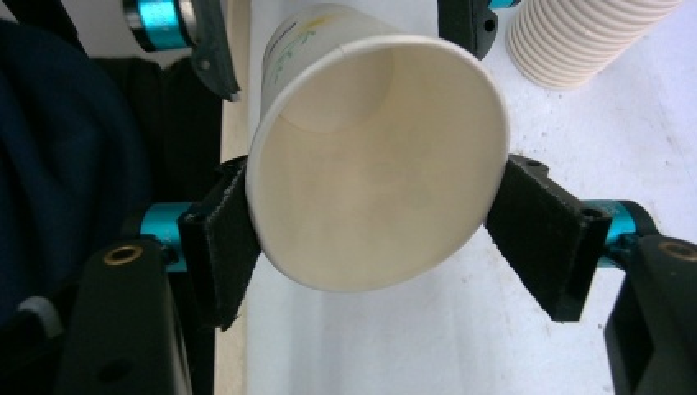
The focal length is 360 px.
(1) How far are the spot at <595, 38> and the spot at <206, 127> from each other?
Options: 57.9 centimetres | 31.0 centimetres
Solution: 31.0 centimetres
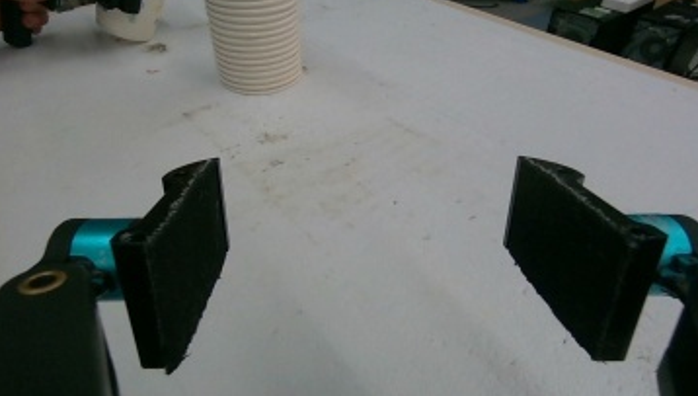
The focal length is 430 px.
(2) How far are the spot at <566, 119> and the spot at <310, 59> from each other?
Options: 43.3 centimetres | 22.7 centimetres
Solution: 22.7 centimetres
